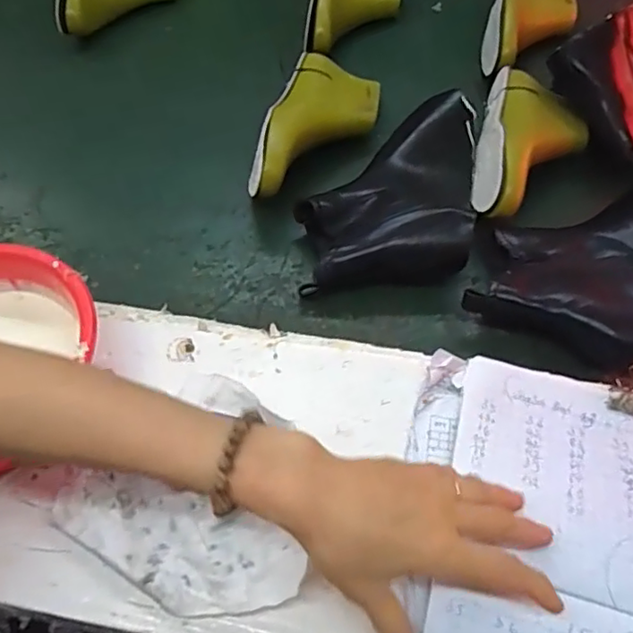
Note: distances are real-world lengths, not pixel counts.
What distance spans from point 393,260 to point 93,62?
0.57 metres

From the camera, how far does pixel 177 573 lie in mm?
425

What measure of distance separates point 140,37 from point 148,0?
0.244 ft

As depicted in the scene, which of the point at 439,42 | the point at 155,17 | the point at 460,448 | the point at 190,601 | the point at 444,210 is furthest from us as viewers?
the point at 439,42

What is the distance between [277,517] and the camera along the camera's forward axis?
1.083ft

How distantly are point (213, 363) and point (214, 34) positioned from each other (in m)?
0.62

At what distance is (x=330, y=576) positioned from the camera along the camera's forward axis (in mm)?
339

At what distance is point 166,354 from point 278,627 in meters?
0.23

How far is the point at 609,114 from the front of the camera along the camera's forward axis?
62.9cm

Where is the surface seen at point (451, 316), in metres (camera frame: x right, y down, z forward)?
(0.130, -0.001, 0.571)

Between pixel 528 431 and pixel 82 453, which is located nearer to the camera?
pixel 82 453

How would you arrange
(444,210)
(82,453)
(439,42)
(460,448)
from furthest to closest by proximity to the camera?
(439,42)
(444,210)
(460,448)
(82,453)

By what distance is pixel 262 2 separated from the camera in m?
0.91

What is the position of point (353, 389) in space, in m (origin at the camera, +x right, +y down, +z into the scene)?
(0.031, 0.059, 0.497)

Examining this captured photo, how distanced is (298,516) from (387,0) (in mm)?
775

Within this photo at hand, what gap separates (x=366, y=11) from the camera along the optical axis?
0.84 m

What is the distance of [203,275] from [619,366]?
1.302ft

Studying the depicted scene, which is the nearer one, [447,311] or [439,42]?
[447,311]

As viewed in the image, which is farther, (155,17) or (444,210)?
(155,17)

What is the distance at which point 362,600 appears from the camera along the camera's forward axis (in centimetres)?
35.0

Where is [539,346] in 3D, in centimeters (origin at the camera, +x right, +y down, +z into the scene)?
(20.5, 2.6, 54.9)

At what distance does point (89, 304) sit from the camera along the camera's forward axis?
0.47 meters

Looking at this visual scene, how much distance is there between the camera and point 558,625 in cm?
39.7
